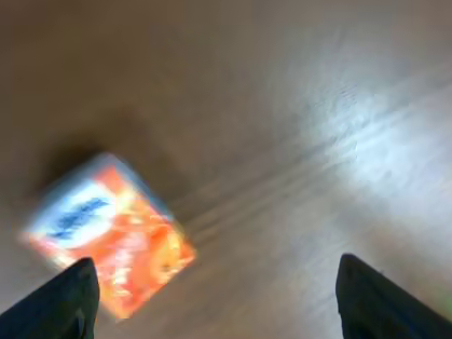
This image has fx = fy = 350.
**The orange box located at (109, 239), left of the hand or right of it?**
left

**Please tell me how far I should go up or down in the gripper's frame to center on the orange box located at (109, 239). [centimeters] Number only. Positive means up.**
-4.6

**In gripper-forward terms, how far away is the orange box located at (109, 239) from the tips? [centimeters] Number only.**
6.9

